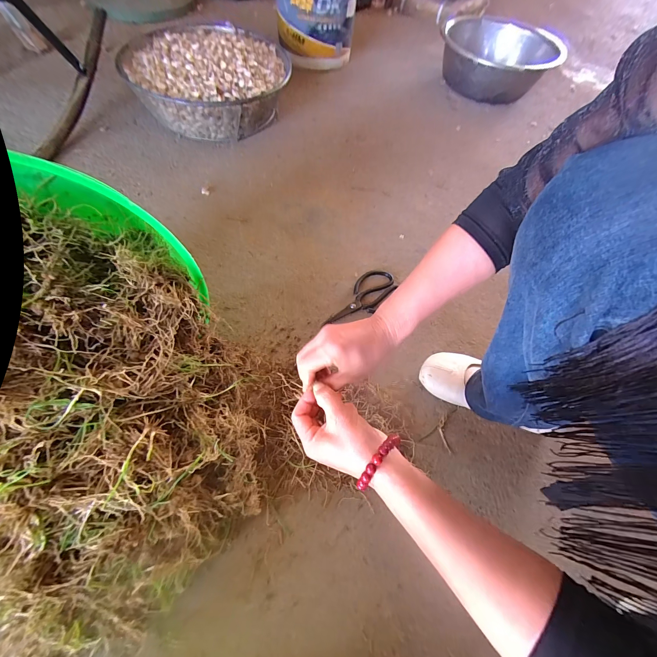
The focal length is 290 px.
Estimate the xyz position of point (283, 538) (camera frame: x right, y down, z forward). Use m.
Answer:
(-0.062, 0.289, 0.396)

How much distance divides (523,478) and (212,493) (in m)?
0.47

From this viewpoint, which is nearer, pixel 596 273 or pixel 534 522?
pixel 596 273

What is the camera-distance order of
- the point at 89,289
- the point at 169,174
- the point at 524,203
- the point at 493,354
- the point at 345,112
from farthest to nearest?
the point at 345,112
the point at 169,174
the point at 89,289
the point at 493,354
the point at 524,203

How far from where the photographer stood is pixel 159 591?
324 millimetres

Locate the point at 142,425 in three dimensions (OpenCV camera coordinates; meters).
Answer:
(-0.226, 0.118, 0.351)

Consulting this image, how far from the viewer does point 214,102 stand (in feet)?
2.33

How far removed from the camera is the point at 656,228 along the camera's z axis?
0.467ft

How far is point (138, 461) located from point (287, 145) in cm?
88.9

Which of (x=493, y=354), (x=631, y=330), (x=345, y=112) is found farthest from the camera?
(x=345, y=112)

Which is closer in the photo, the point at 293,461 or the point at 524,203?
the point at 524,203

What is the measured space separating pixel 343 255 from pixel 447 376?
344mm

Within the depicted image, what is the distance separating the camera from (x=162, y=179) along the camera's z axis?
0.73 m

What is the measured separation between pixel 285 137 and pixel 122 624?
1.09 meters

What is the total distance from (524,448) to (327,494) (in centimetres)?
32.7

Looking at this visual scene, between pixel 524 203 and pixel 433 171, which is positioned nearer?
pixel 524 203

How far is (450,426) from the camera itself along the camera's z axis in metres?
0.49

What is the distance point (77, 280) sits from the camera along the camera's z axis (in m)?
0.36

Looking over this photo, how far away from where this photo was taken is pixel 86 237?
378mm

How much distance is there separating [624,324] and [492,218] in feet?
0.61

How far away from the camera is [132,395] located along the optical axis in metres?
0.35

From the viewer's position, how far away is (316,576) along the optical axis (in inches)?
14.93

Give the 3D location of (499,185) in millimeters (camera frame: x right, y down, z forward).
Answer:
(183, -153, 308)
